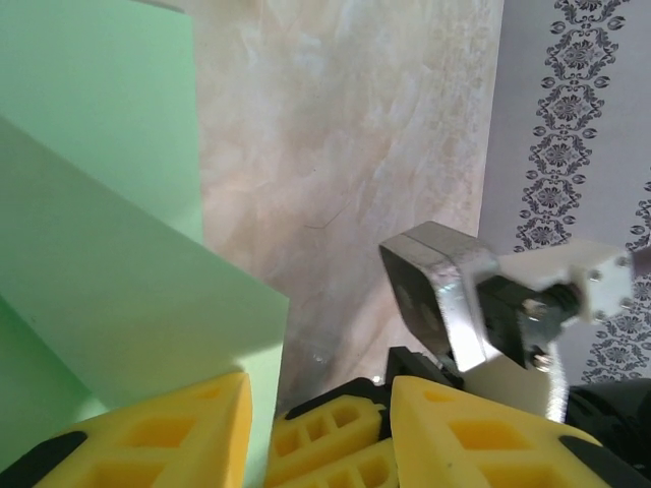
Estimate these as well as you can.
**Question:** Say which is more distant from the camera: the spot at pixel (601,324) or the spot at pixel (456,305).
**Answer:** the spot at pixel (601,324)

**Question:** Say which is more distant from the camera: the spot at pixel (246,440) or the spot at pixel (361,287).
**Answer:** the spot at pixel (361,287)

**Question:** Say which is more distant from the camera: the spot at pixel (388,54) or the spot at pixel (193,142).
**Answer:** the spot at pixel (388,54)

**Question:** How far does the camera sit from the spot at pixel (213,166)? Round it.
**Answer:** roughly 12cm

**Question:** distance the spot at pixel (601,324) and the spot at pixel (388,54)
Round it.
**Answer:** roughly 60cm

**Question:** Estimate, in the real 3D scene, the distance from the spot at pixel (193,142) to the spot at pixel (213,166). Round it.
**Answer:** roughly 1cm

